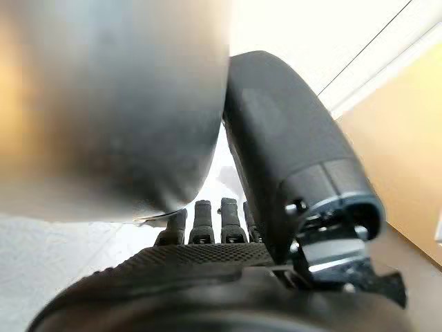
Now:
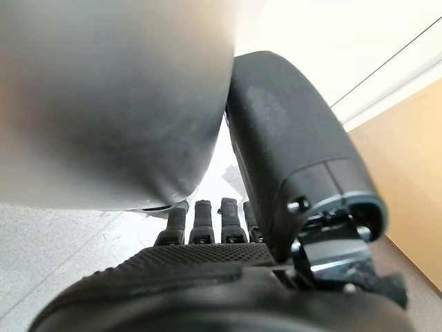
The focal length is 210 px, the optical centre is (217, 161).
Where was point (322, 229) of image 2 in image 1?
on the gripper
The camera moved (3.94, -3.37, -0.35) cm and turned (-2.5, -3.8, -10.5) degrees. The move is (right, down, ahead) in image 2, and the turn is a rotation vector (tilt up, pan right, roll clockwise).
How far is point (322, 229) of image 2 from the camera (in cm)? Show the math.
Match in image 1: it moves with the camera, so can't triangulate
Estimated depth ≈ 4.7 cm
